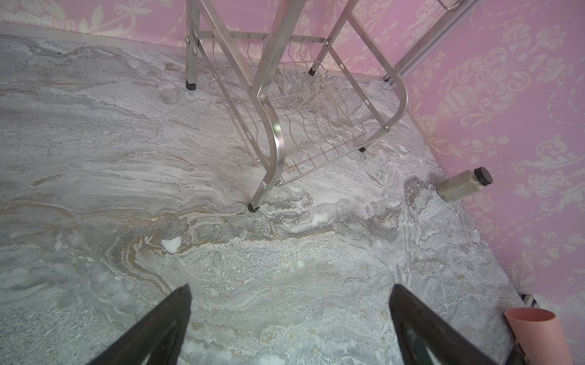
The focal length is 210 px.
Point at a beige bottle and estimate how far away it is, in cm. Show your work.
Location: (470, 181)
Endpoints: (460, 173), (468, 194)
Size in pixels = √((468 − 460)² + (194 − 173)²) = 22 px
Physical size ≈ 5.4 cm
Distance from the camera = focal length × physical size / size in pixels = 210 × 5.4 / 22 = 51.5 cm
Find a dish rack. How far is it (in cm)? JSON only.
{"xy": [287, 99], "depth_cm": 45.6}
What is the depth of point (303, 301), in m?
0.29
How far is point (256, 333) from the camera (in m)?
0.25
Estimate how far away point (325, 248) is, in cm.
34.2
